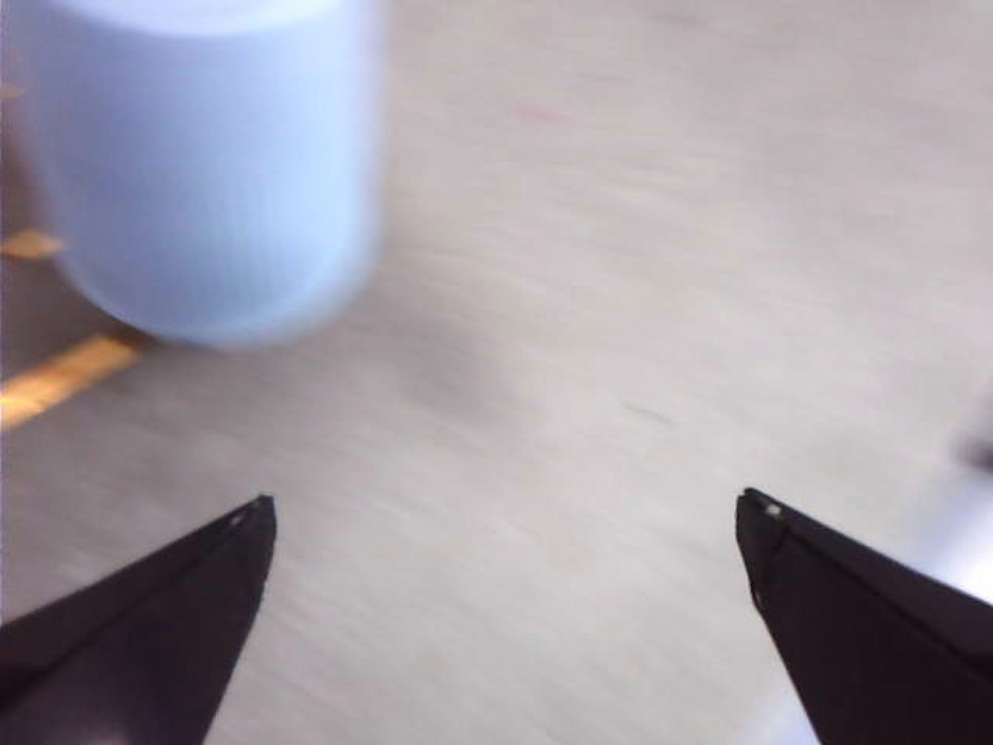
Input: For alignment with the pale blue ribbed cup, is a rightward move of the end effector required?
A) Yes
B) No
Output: B)
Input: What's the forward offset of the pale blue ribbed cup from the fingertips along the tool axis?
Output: 0.9 centimetres
